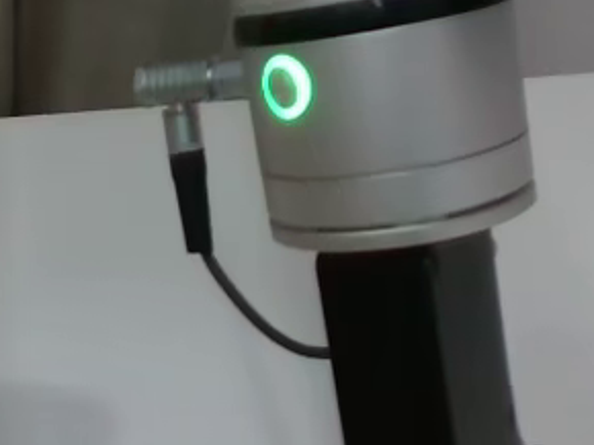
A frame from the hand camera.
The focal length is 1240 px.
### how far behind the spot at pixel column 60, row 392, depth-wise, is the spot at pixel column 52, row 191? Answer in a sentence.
The additional distance from the camera to the spot at pixel column 52, row 191, beyond the spot at pixel column 60, row 392, is 0.118 metres.

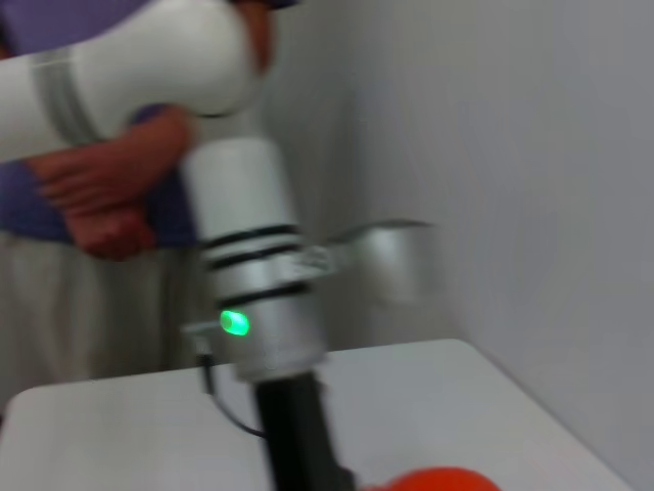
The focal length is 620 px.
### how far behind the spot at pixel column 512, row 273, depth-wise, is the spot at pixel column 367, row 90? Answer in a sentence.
The additional distance from the camera to the spot at pixel column 367, row 90, beyond the spot at pixel column 512, row 273, is 0.270 metres.

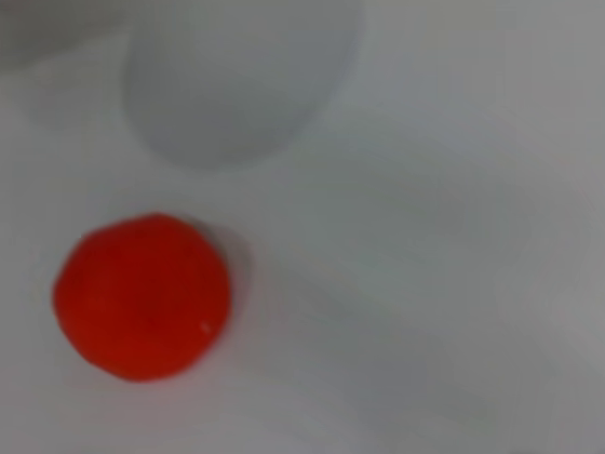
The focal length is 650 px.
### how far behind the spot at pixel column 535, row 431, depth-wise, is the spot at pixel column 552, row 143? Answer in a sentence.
The additional distance from the camera to the spot at pixel column 552, row 143, beyond the spot at pixel column 535, row 431, is 0.051 metres.

